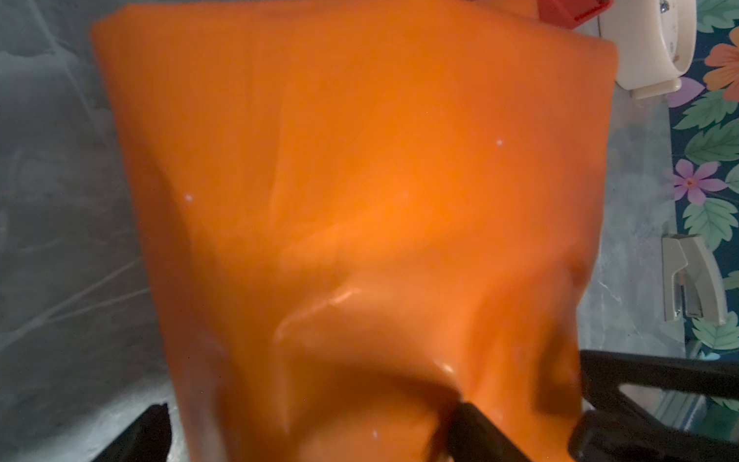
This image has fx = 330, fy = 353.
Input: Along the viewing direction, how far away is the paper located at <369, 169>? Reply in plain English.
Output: Judging by eye, the paper located at <369, 169> is 70mm from the camera.
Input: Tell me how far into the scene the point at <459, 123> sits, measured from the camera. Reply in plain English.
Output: The depth of the point at <459, 123> is 86mm.
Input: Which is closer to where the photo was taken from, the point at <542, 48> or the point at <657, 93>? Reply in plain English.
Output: Of the point at <542, 48> and the point at <657, 93>, the camera is closer to the point at <542, 48>.
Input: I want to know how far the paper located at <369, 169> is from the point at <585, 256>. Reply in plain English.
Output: The direct distance between the paper located at <369, 169> and the point at <585, 256> works out to 94mm.
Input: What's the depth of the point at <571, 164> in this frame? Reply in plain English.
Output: From the viewpoint of this photo, the point at <571, 164> is 117mm away.
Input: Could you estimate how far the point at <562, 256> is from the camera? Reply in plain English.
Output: The estimated depth of the point at <562, 256> from the camera is 118mm.
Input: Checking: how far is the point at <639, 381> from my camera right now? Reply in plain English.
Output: The distance between the camera and the point at <639, 381> comes out to 134mm.
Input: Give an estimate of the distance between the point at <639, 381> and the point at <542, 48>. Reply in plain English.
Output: The distance separating the point at <639, 381> and the point at <542, 48> is roughly 113mm.
